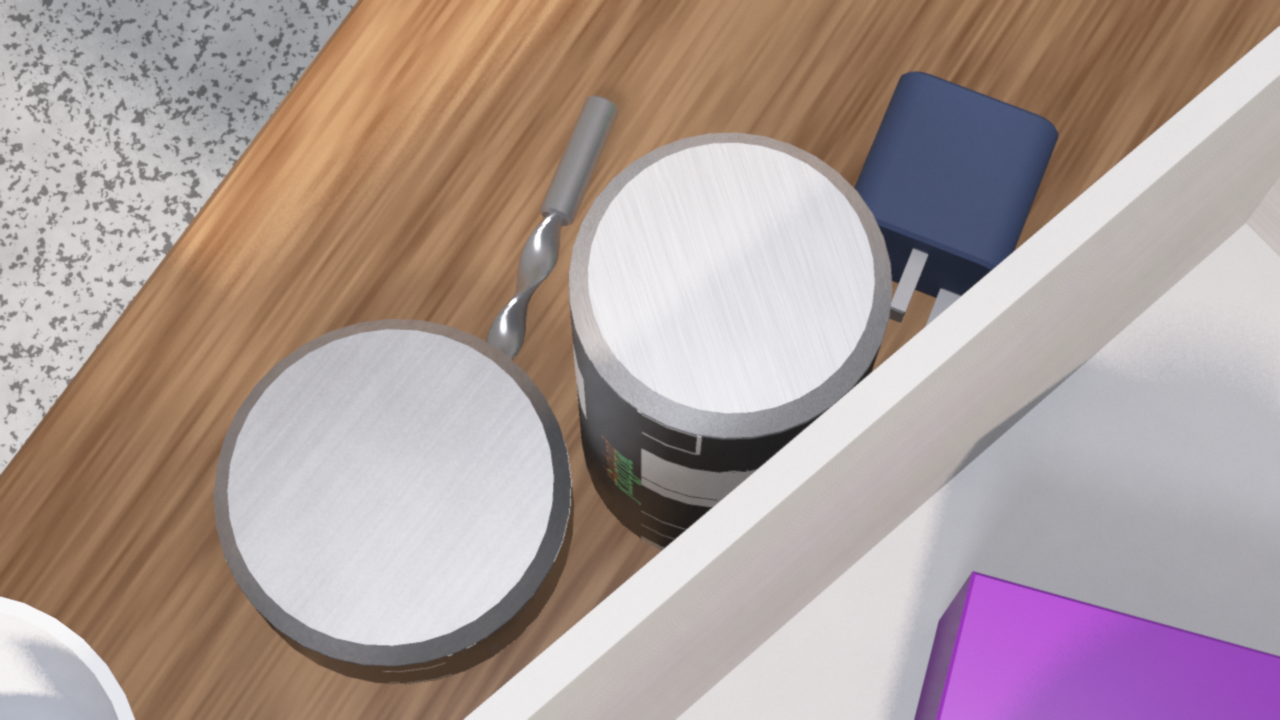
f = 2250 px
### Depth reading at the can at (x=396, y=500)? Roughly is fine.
53 cm.

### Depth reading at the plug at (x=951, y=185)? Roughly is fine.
55 cm.

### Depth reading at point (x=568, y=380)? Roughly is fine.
57 cm.

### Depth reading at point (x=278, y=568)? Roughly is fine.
52 cm.

